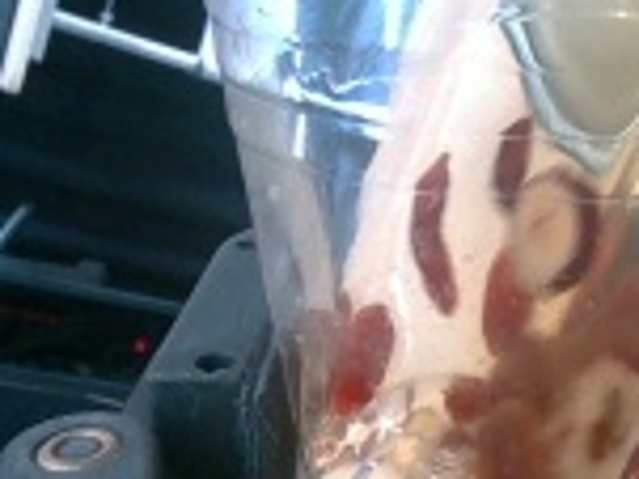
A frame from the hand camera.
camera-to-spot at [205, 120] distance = 2.18 meters.
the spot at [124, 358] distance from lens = 1.71 meters.
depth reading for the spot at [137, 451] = 0.07 meters.
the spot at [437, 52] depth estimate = 0.07 meters.
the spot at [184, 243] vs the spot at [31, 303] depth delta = 0.66 meters.
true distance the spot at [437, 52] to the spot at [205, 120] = 2.14 meters.
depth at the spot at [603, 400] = 0.07 meters.
